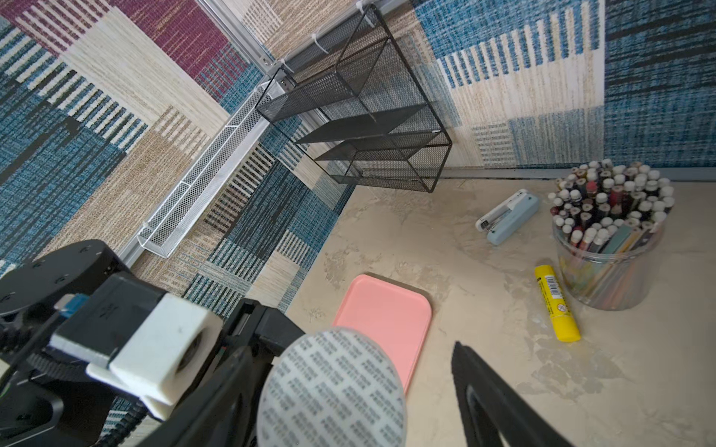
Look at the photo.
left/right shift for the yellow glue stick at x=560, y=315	right 28.0 centimeters
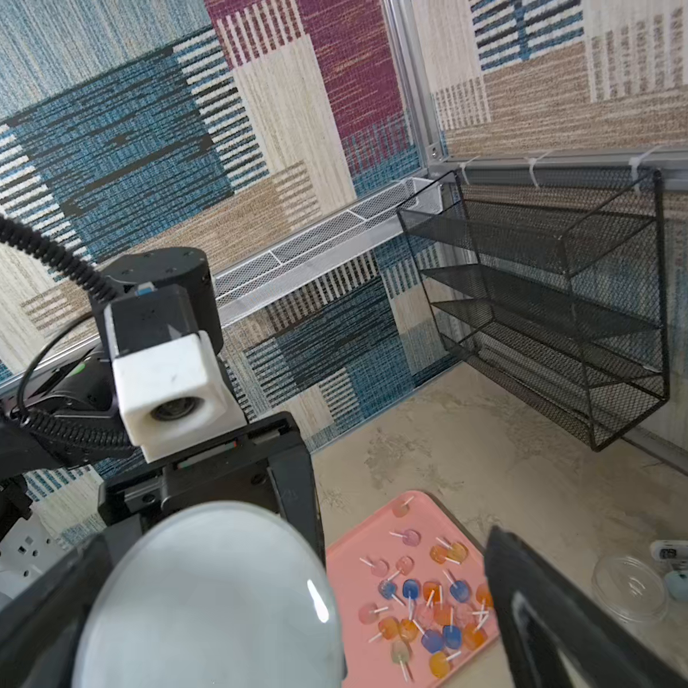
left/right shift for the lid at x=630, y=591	right 29.9 centimeters
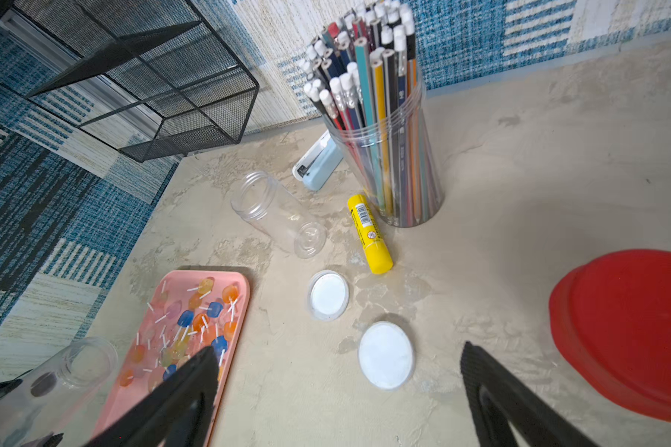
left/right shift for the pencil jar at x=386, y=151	right 3.6 centimeters
